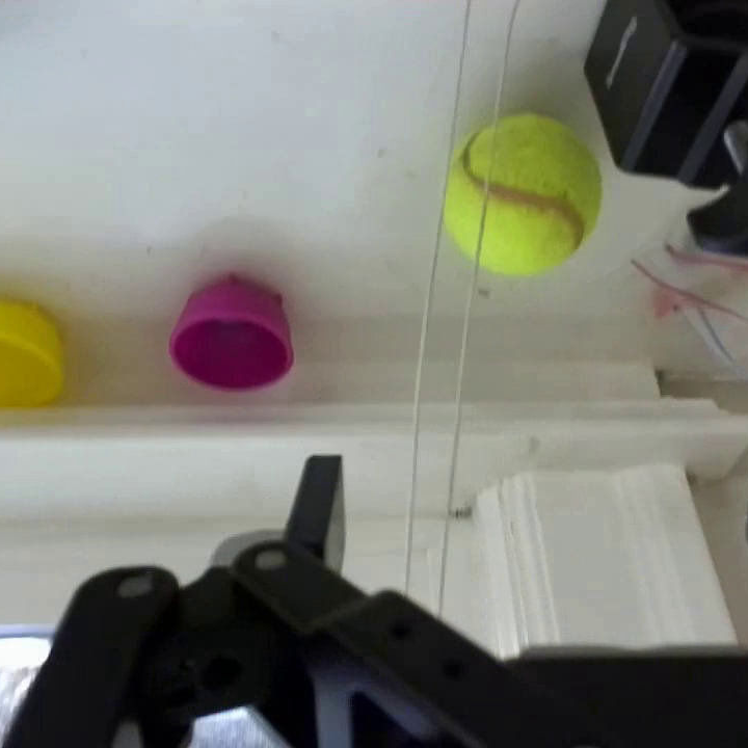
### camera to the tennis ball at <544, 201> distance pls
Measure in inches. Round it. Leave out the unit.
12

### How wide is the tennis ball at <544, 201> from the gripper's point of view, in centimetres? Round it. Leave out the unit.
6

